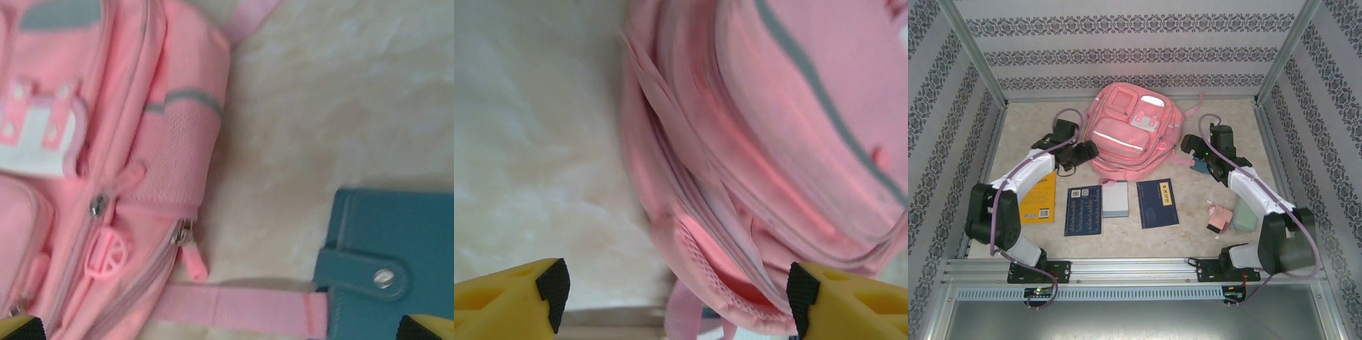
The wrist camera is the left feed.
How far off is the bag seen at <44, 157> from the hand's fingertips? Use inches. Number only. 9.2
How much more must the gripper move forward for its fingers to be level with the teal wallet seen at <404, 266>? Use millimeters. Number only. 89
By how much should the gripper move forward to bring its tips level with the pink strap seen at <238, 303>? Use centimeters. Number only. 11.1
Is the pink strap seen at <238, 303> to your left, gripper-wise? No
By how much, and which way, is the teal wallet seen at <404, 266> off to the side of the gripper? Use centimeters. right 9.9
